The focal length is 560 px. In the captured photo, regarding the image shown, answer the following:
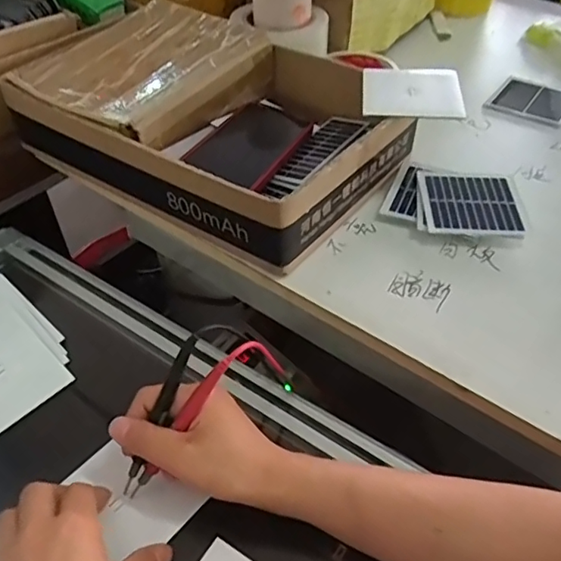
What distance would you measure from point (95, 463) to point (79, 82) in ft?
1.24

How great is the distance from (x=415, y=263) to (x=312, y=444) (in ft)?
0.57

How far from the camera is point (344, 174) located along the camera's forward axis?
460 mm

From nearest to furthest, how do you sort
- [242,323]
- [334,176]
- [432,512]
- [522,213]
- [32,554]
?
[32,554]
[432,512]
[334,176]
[522,213]
[242,323]

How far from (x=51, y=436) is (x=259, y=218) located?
1.151 feet

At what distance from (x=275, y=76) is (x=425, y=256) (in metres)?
0.29

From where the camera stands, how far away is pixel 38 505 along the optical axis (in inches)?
12.95

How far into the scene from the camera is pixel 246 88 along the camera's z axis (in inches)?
23.85

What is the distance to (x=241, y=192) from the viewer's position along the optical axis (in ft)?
1.40

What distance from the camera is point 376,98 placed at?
50.8cm

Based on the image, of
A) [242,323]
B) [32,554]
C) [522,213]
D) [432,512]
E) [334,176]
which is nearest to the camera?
[32,554]

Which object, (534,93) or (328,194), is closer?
(328,194)

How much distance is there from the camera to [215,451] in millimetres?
352

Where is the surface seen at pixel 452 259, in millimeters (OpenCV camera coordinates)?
(147, -18, 480)

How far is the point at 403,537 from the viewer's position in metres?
0.33

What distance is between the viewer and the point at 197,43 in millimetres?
611

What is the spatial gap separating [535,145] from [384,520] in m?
0.46

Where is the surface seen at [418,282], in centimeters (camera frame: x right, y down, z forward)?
(11.3, 0.1, 46.0)

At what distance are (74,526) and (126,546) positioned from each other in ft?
0.25

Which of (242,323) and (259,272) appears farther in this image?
(242,323)

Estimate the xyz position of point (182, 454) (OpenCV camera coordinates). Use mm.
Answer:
(-62, 110, 351)

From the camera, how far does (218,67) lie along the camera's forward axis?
565 millimetres

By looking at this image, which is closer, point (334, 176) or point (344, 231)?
point (334, 176)
